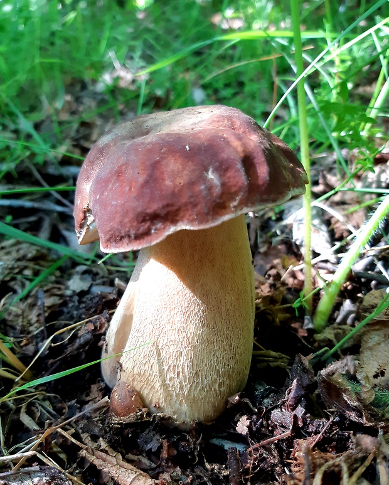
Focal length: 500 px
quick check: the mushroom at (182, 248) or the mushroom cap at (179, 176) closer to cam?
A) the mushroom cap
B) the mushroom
A) the mushroom cap

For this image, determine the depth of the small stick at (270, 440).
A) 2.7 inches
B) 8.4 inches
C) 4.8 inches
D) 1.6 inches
B) 8.4 inches

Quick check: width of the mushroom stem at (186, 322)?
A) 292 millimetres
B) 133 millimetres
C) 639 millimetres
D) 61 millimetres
D) 61 millimetres

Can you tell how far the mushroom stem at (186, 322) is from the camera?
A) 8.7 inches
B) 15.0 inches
A) 8.7 inches

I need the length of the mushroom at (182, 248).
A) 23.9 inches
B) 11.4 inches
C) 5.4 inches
C) 5.4 inches

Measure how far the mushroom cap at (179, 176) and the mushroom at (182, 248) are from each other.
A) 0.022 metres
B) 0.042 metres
B) 0.042 metres

